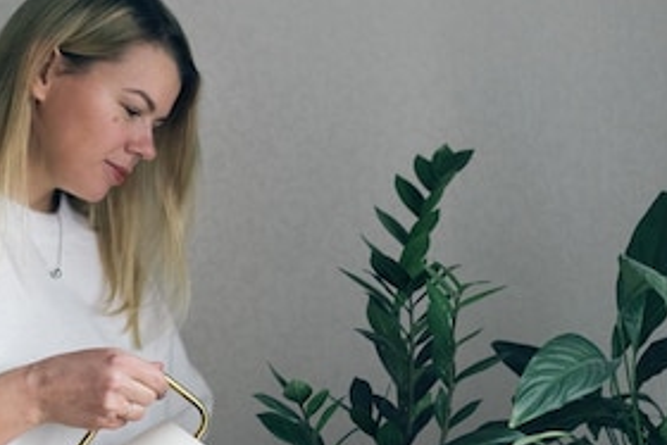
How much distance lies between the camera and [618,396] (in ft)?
5.29

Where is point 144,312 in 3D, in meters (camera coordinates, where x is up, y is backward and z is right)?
(-0.10, -1.88, -0.22)

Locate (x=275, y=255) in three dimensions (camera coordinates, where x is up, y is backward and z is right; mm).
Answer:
(-42, -2049, -73)

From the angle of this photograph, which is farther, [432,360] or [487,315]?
[487,315]

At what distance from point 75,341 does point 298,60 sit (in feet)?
1.58

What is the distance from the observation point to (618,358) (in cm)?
153

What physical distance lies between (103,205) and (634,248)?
627 millimetres

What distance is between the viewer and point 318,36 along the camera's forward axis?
2.03 m

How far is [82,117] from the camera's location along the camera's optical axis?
1746 millimetres

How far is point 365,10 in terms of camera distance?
79.6 inches

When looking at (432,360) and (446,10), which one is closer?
(432,360)

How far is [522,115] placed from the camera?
6.59 feet

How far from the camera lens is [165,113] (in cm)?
180

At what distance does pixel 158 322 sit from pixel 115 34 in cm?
35

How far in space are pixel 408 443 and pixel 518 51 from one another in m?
0.59

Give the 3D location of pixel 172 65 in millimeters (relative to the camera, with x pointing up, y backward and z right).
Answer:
(172, -1796, -176)

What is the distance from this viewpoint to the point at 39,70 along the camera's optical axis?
176 centimetres

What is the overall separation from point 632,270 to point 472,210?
22.8 inches

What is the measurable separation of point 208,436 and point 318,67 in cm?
48

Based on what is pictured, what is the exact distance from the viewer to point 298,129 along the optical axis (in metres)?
2.04

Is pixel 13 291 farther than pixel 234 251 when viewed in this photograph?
No
